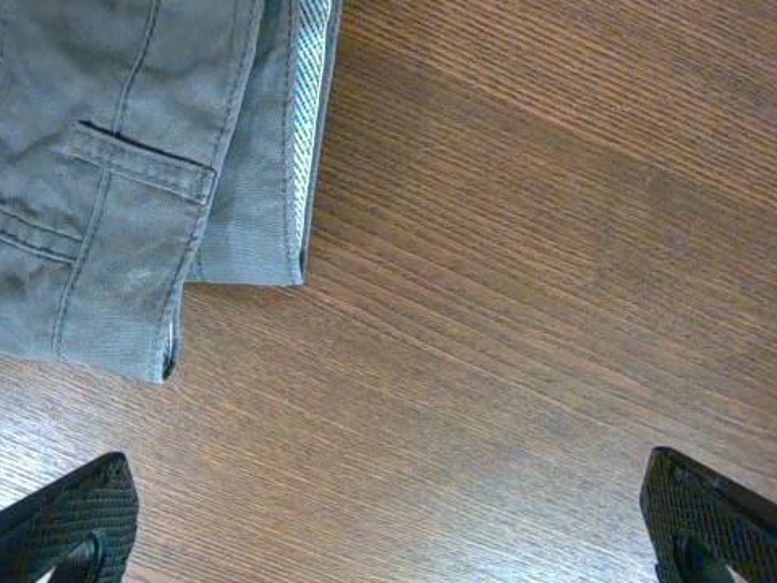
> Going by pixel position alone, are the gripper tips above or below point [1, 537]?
above
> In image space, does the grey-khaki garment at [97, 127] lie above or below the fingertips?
above
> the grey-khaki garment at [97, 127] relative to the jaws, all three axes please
left by 3.7 in, then up by 1.8 in, then forward by 4.1 in
